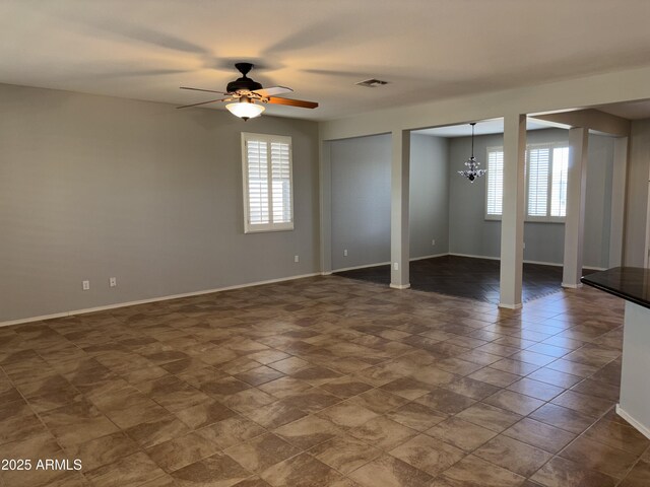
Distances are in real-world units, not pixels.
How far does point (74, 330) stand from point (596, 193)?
344 inches

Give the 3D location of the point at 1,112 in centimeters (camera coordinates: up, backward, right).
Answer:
(145, -516, -357)

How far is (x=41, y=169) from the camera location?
546 cm

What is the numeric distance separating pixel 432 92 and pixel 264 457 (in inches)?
186

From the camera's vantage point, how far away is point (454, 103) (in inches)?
247

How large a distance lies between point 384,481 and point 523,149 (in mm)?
4620

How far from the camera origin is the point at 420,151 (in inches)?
403

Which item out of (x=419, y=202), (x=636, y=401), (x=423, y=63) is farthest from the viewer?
(x=419, y=202)

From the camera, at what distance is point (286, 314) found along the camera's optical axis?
18.9ft

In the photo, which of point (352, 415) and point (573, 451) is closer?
point (573, 451)

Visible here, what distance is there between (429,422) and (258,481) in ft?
3.85

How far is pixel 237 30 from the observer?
11.6 ft

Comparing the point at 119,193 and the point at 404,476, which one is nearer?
the point at 404,476

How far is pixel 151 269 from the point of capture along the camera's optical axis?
6422mm

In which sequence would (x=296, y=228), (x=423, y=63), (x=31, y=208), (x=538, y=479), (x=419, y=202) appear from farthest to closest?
(x=419, y=202)
(x=296, y=228)
(x=31, y=208)
(x=423, y=63)
(x=538, y=479)

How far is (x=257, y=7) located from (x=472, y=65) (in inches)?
93.7

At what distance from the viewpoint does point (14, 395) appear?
346cm

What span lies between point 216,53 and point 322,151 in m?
4.24

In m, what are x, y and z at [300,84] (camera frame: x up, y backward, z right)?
(1.80, -5.31, -0.28)

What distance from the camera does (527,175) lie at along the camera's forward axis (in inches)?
376

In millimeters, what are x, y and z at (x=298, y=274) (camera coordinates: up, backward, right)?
(-540, -8156, -469)

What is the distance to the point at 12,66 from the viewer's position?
4.47 m
